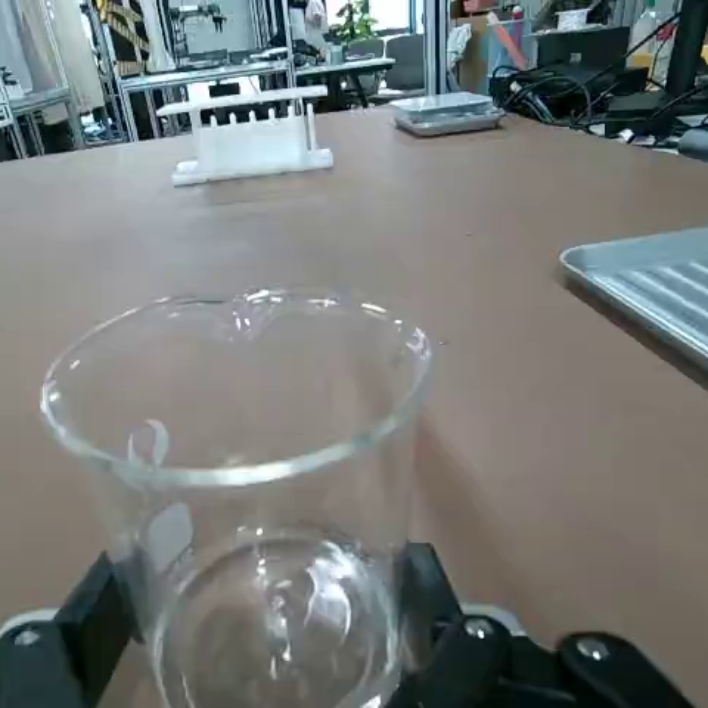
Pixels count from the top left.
### Which way to the ribbed tray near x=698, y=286 from the tool tip, left or right?
Right

### In the wrist camera, up or down from the end effector centerline, how far is the ribbed tray (cm)?
7.4 centimetres up

### Determine if the end effector, advanced 37 centimetres along its pointing direction, would still be short of the ribbed tray.
No

